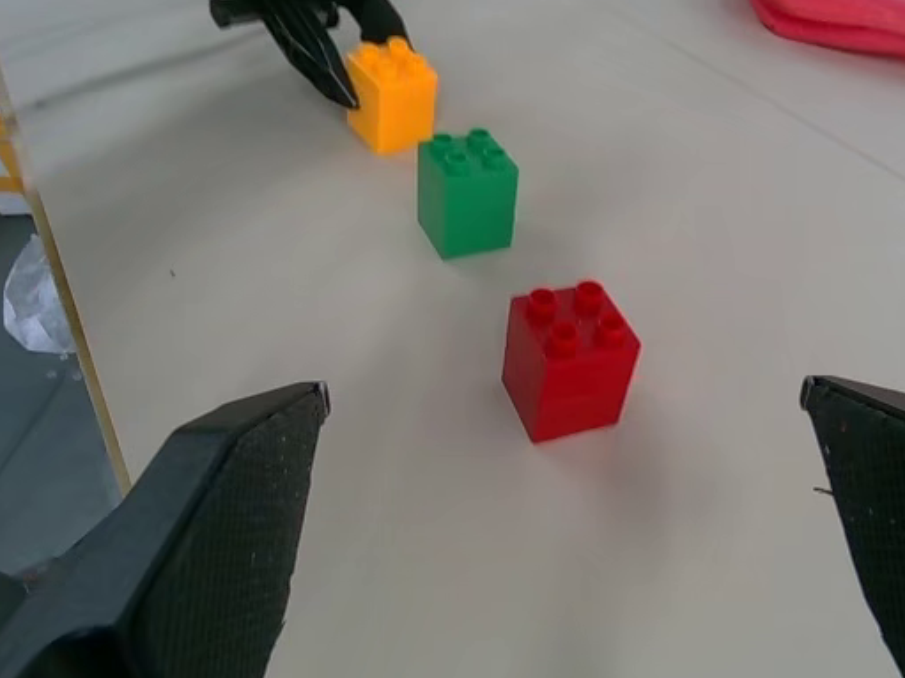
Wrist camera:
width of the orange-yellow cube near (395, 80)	3.5 centimeters
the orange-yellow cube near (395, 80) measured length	5.2 centimeters
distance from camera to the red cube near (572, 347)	20.1 centimeters
